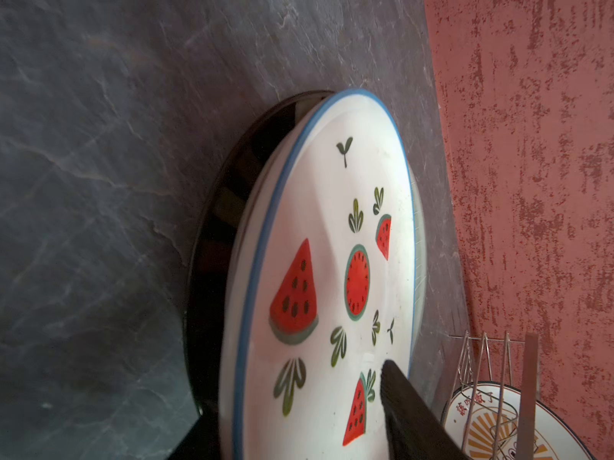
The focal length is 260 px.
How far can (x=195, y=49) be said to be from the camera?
0.121m

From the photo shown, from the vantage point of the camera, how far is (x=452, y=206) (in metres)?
0.432

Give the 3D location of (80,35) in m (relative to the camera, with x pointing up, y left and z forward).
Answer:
(0.064, 0.079, 0.093)

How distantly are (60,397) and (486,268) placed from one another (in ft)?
1.897

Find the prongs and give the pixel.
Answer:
(486, 358)

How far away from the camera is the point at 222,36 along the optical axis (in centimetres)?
13.0

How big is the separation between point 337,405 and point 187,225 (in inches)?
4.54

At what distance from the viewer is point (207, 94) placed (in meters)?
0.124

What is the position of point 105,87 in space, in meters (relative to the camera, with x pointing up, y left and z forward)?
(0.049, 0.074, 0.098)

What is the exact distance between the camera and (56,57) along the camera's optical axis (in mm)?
89

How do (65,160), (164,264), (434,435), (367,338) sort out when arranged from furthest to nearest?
(367,338)
(164,264)
(65,160)
(434,435)

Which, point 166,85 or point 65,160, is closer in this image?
point 65,160

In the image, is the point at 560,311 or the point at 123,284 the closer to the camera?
the point at 123,284

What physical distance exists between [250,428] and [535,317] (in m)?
0.597

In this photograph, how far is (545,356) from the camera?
49.2 cm

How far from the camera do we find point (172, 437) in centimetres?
11.6

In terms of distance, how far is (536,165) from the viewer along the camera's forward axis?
0.360m

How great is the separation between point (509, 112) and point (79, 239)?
1.549ft
